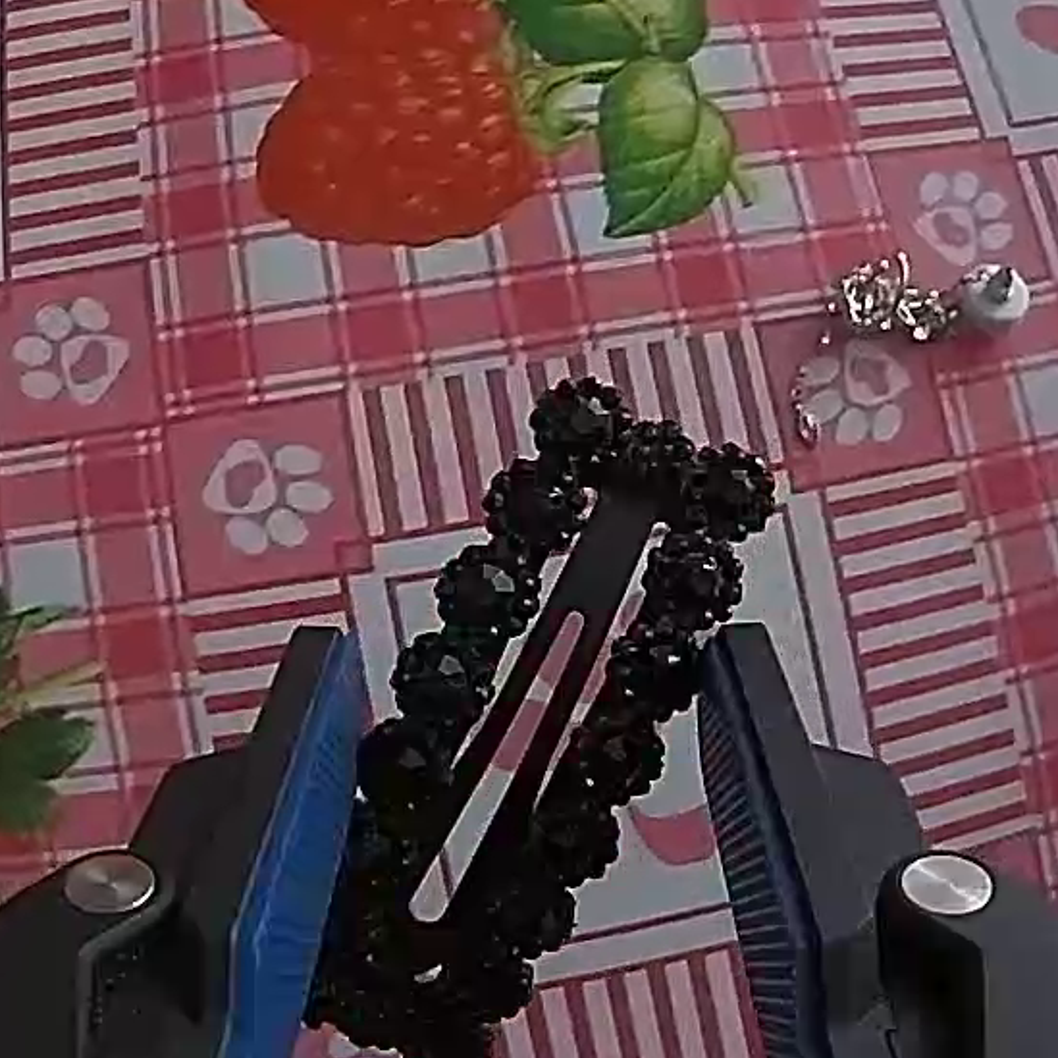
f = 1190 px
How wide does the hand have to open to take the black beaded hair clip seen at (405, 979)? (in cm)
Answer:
2.8 cm
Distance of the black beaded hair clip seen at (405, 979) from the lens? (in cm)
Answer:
11.4 cm
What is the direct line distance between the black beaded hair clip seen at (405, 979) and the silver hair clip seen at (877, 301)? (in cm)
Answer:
13.4 cm
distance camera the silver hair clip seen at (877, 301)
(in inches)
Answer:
7.8 in
